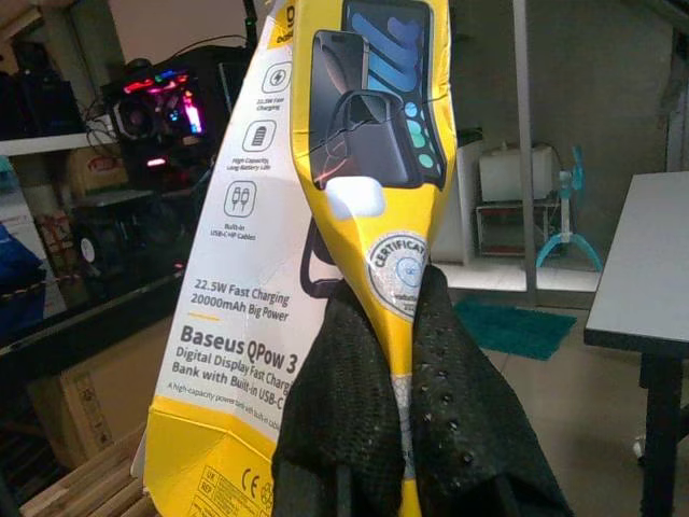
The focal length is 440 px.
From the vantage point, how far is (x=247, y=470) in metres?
0.127

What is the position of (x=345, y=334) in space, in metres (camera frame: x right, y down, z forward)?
(-0.001, 0.013, 0.073)

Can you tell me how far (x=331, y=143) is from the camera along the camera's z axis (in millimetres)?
87

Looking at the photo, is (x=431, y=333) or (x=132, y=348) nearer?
(x=431, y=333)

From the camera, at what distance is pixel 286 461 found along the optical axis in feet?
0.199

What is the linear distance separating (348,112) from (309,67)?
14 mm

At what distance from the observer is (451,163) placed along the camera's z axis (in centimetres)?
8.8

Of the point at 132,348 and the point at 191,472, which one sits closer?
the point at 191,472

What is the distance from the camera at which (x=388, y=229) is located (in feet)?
0.246

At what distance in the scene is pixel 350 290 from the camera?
0.276ft

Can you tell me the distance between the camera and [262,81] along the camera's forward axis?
147mm

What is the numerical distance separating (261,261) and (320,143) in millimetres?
58

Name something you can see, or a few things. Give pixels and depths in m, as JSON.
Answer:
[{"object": "package", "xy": [356, 141], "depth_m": 0.086}]

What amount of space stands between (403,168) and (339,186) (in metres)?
0.013

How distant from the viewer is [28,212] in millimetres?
1246

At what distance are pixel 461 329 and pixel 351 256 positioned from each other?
0.022 meters

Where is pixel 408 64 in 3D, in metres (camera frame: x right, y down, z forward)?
(0.013, -0.042, 0.094)

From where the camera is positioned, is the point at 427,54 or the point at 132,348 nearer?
the point at 427,54
